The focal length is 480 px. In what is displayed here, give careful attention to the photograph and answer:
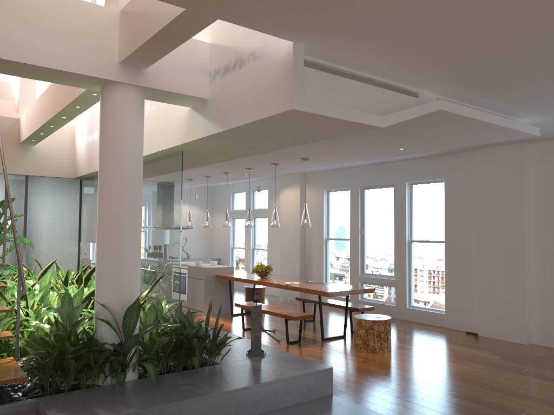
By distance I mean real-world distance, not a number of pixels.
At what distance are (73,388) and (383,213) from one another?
6.34 meters

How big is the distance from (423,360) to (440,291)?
2.37 meters

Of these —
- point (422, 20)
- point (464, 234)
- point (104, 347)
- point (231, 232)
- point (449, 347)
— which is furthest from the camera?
point (231, 232)

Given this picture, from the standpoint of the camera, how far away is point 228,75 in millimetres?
3763

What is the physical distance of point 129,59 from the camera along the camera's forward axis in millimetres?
3456

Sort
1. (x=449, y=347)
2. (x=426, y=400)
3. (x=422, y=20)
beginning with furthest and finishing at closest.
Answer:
(x=449, y=347) > (x=426, y=400) > (x=422, y=20)

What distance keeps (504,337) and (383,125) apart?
4.48 metres

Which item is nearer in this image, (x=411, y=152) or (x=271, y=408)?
(x=271, y=408)

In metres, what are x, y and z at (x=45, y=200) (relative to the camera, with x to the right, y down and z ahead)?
(-3.50, -0.11, 7.26)

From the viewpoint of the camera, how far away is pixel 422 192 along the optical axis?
8.05m

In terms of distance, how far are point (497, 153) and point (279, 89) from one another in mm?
4726

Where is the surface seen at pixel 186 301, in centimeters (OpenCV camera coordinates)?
(-166, 173, 883)

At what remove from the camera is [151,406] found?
9.86 ft

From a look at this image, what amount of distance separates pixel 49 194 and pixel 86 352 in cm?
458

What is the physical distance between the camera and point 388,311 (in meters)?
8.39

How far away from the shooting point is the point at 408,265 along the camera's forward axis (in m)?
8.14

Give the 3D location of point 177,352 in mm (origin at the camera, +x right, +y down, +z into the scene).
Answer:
(-787, 1141, 3781)

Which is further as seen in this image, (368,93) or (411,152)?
(411,152)

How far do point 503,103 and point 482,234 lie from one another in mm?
2857

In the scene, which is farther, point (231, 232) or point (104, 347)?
point (231, 232)

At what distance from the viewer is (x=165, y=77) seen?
3.78 meters

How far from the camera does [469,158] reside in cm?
726

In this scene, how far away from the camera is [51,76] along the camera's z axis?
3452 mm
